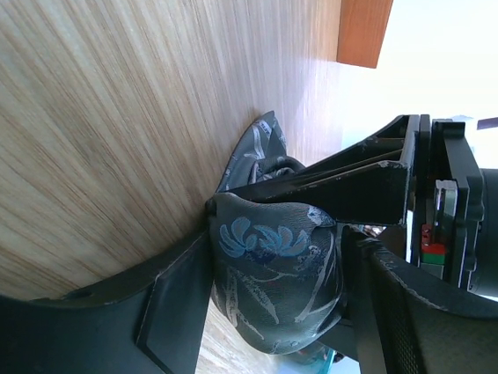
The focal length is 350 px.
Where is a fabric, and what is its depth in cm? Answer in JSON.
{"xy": [278, 287], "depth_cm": 11.6}
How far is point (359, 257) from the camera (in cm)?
12.1
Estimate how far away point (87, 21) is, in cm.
6.6
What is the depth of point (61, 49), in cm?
6.2
